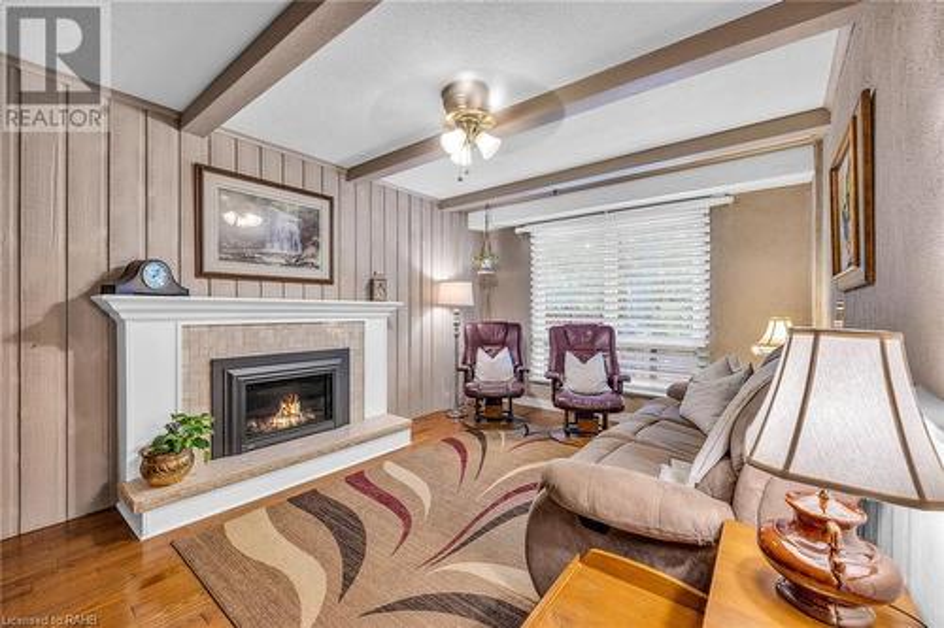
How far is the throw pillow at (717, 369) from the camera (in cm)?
272.8
